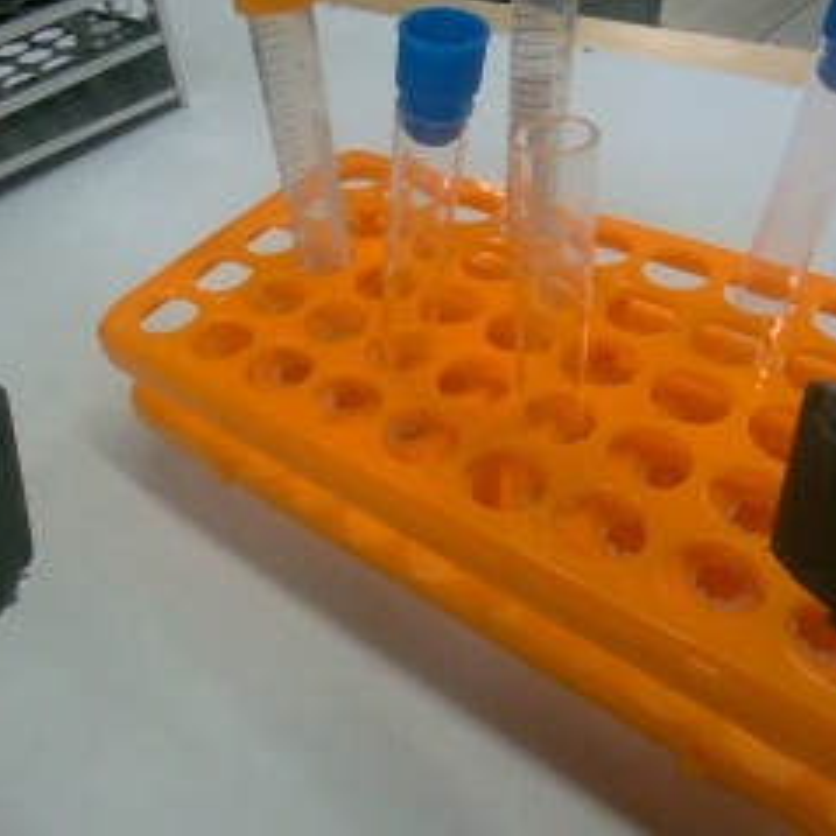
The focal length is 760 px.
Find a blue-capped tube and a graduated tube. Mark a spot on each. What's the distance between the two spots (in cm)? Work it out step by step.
Blue-capped tube: pixel (442, 33), depth ≈ 13.4 cm
Graduated tube: pixel (313, 187), depth ≈ 21.2 cm
Offset in the image plane ≈ 2.7 cm
Depth offset = 21.2 - 13.4 = 7.8 cm
Distance = sqrt(offset in the image plane^2 + depth offset^2) = sqrt(2.7^2 + 7.8^2) = 8.3 cm
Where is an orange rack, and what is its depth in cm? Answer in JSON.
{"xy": [575, 529], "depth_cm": 15.8}
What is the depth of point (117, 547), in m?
0.225
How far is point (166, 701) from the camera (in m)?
0.190
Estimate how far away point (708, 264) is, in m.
0.210
